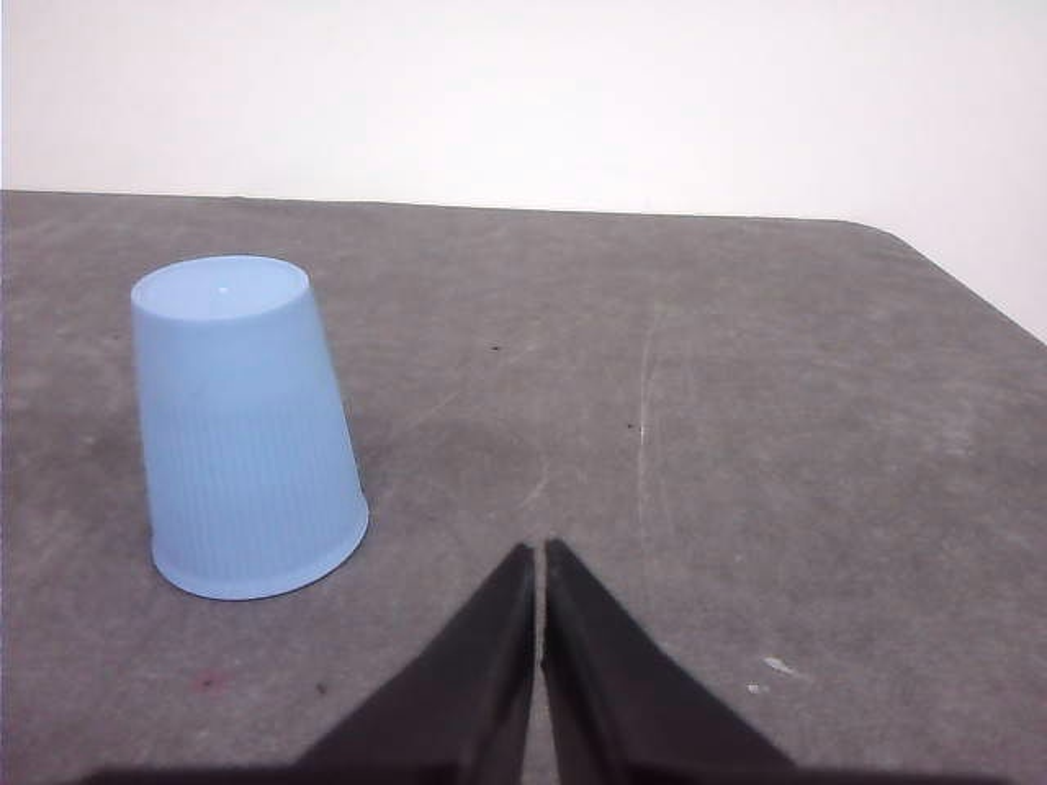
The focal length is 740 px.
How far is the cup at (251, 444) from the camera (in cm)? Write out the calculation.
True span ≈ 12.6 cm
Endpoints: (234, 256), (266, 596)
Span in pixels = √((266 - 234)² + (596 - 256)²) = 342 px
Depth = focal length × true span / span in pixels = 740 × 12.6 / 342 = 27.3 cm
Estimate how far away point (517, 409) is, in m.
0.398
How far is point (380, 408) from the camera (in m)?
0.392
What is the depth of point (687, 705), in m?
0.076
